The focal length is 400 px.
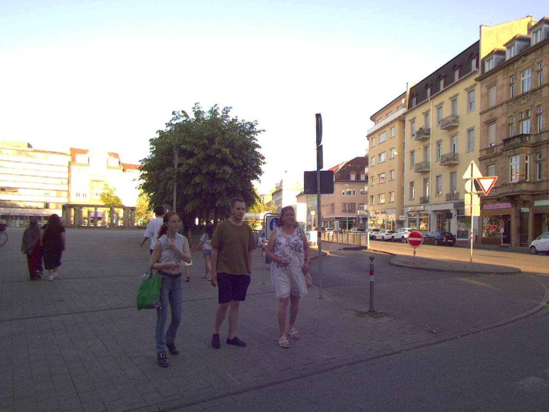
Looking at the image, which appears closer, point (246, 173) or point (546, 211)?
point (246, 173)

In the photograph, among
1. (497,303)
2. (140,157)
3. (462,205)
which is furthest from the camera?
(140,157)

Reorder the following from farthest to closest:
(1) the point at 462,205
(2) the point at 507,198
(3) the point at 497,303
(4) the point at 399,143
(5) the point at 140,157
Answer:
(4) the point at 399,143 → (2) the point at 507,198 → (5) the point at 140,157 → (1) the point at 462,205 → (3) the point at 497,303

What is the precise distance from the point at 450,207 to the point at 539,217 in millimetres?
11425

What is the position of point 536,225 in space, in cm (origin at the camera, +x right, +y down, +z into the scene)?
(2166, 150, 3207)

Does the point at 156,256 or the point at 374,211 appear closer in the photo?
the point at 156,256

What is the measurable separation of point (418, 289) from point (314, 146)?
4.29 meters

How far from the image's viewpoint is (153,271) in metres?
4.51

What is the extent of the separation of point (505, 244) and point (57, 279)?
33.4 m

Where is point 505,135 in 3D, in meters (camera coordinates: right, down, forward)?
(20.05, -5.85, 33.95)

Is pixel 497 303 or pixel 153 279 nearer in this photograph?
pixel 153 279

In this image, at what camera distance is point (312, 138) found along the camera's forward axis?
7.81 metres

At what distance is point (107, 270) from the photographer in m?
11.1

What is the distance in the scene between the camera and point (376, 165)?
211 ft

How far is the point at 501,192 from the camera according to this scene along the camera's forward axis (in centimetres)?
3416

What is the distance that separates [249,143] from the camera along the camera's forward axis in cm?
1997

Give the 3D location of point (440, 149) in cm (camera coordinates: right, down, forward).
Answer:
(1930, -626, 4590)

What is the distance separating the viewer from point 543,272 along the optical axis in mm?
13063

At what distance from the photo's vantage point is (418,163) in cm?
5089

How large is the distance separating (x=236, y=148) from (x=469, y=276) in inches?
480

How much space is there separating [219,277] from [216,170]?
14131 millimetres

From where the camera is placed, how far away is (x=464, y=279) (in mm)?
11062

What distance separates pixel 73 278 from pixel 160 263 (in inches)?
260
